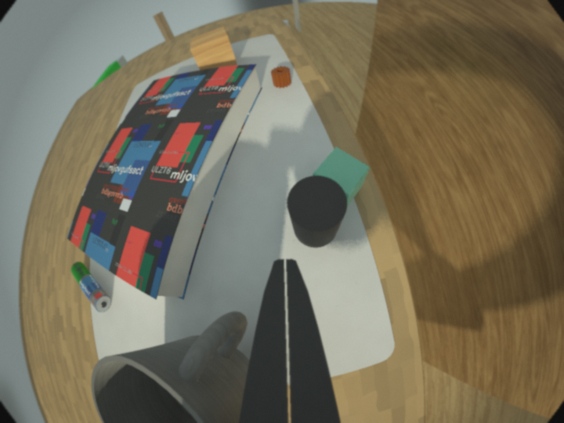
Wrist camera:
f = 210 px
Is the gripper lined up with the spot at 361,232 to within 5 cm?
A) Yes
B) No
B

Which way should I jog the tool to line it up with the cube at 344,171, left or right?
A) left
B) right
B

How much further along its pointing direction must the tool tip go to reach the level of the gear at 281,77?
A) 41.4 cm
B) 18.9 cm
B

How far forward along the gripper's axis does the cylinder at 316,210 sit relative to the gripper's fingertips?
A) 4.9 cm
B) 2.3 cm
B

